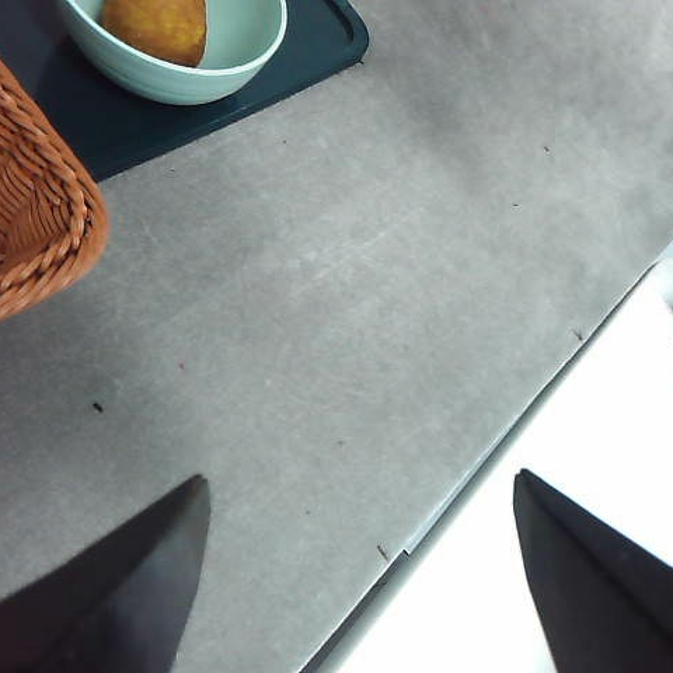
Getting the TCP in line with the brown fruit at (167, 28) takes 10.3 centimeters to the left and 10.5 centimeters up.
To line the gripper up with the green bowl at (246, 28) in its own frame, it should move 6.9 centimeters to the left and 10.9 centimeters up.
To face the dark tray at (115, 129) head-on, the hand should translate 13.4 centimeters to the left and 5.5 centimeters up.
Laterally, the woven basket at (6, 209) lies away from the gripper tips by 15.6 centimeters to the left.
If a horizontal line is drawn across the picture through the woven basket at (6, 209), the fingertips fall below it.
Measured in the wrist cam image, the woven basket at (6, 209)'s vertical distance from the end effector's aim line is 2.6 centimeters up.
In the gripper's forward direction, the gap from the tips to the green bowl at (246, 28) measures 30.6 centimeters.
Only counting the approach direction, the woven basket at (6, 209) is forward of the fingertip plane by 17.5 centimeters.
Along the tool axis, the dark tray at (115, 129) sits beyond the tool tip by 25.5 centimeters.
